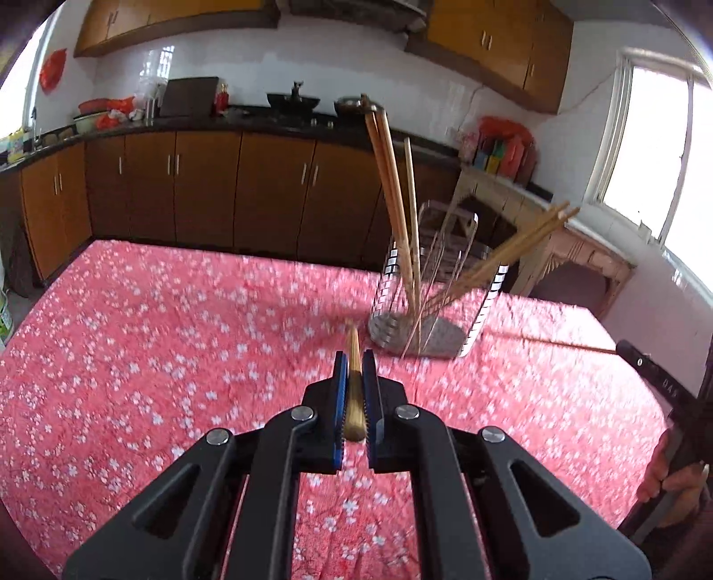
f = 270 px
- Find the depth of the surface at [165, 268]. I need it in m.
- The estimated depth of the surface at [165, 268] from the camera is 0.32m.
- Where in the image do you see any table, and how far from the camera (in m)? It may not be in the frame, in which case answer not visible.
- [134, 358], 0.20m
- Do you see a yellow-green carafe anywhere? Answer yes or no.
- no
